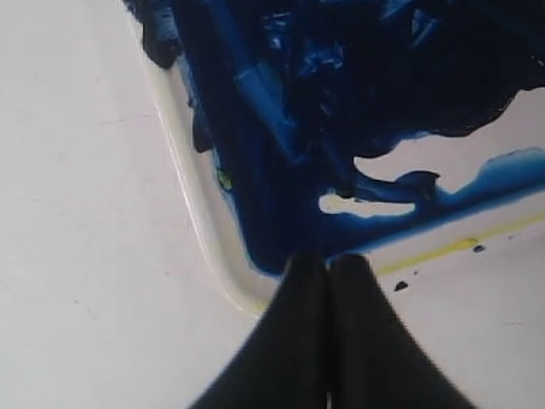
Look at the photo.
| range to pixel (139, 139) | 27cm |
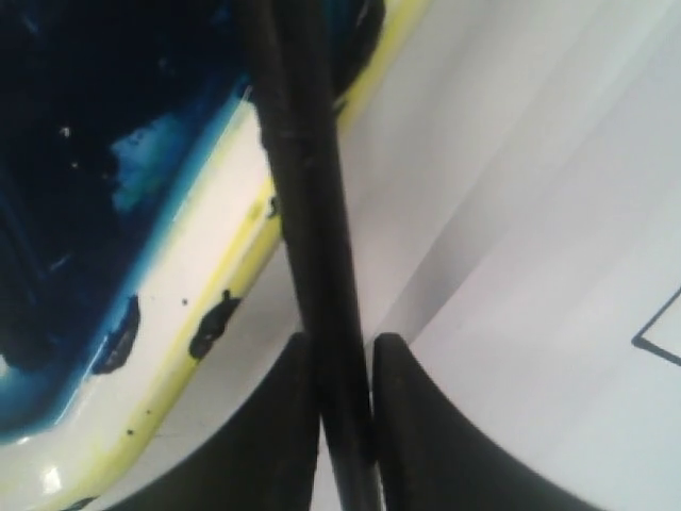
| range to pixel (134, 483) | 13cm |
